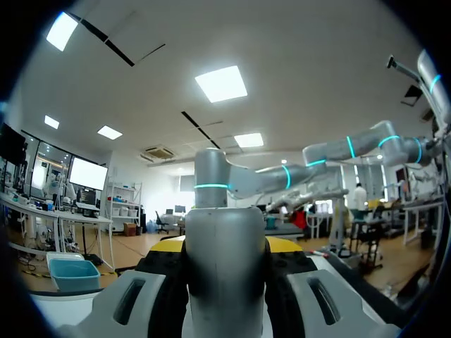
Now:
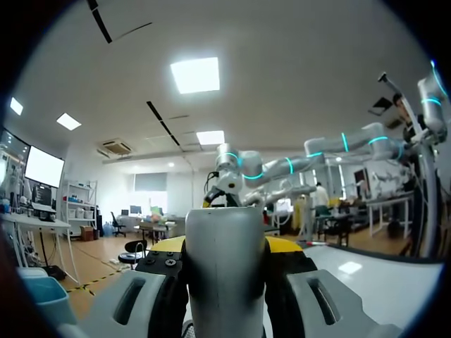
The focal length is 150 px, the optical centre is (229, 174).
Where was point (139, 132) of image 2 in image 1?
[179, 139]
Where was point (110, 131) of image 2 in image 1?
[152, 139]
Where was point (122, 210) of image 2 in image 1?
[167, 210]
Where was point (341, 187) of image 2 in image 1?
[382, 188]
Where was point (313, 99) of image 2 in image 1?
[342, 95]
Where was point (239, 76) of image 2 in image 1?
[263, 80]
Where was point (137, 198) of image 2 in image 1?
[182, 198]
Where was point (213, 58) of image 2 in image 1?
[233, 66]
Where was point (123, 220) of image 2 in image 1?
[167, 219]
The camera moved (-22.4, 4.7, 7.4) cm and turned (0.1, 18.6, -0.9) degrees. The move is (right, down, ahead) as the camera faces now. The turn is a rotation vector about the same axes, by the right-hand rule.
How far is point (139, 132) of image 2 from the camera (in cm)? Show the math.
Match in image 1: (179, 139)
Lens distortion: too large to triangulate
Estimated depth ≈ 277.9 cm
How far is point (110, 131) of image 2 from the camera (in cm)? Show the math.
Match in image 1: (152, 139)
Lens distortion: too large to triangulate
Estimated depth ≈ 244.7 cm
